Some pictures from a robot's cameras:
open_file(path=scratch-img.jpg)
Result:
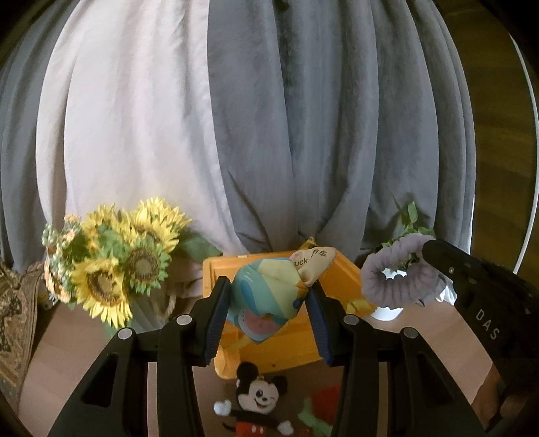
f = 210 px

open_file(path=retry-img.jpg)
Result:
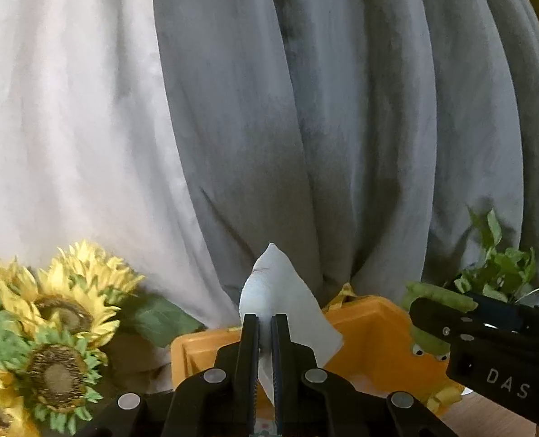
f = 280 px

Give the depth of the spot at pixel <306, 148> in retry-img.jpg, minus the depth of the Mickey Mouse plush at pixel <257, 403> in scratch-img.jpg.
0.109 m.

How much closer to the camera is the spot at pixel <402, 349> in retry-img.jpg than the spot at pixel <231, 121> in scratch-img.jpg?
0.066 m.

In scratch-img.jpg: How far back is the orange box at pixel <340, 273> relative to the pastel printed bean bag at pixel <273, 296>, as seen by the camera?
0.306 m.

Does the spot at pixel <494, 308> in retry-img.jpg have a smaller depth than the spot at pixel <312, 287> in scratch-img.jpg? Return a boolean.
False

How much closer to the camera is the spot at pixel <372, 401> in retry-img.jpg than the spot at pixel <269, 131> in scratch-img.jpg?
0.274 m.

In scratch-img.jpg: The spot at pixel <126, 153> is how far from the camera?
0.313 m.

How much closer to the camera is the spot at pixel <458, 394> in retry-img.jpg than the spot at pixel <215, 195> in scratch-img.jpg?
0.262 m.

